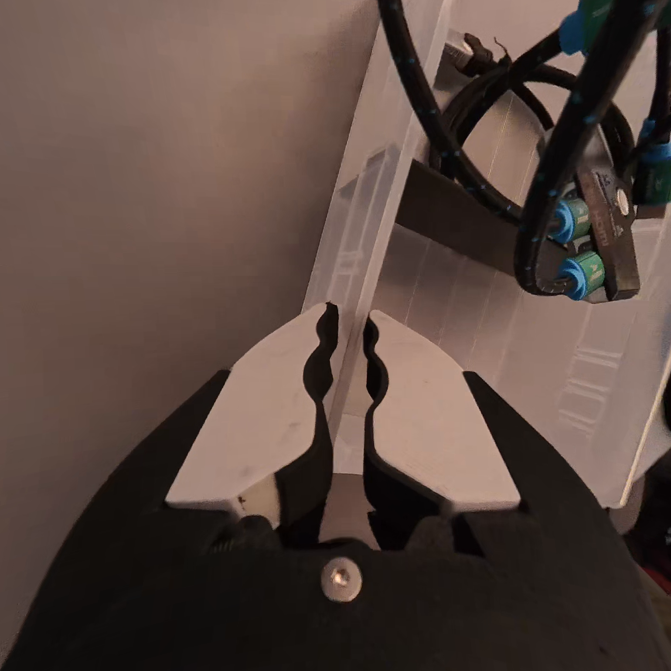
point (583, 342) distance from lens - 25.1 cm
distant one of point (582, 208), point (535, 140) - Point (535, 140)
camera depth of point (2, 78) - 15.5 cm
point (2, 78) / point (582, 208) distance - 26.3 cm
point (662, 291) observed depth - 21.8 cm
